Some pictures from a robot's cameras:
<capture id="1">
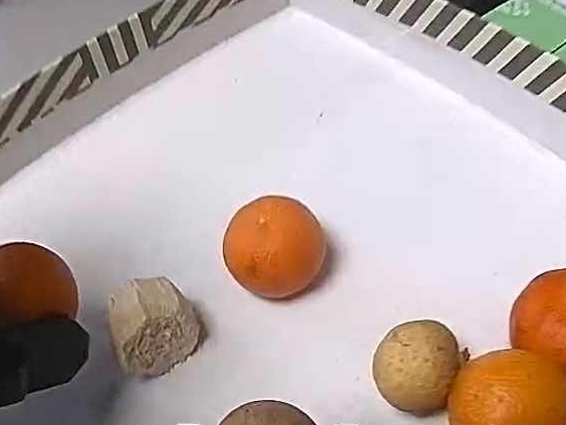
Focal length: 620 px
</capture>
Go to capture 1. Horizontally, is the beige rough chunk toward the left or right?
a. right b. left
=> b.
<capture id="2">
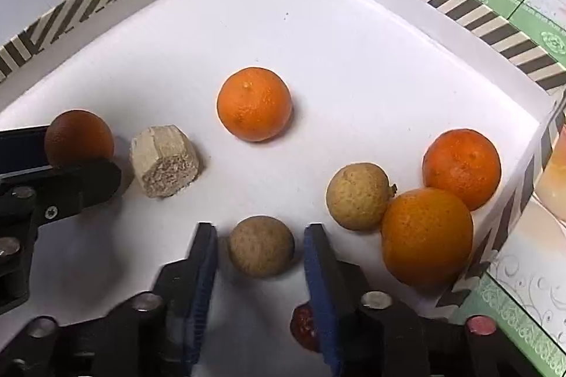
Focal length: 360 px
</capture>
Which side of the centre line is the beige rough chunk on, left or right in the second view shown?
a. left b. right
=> a.
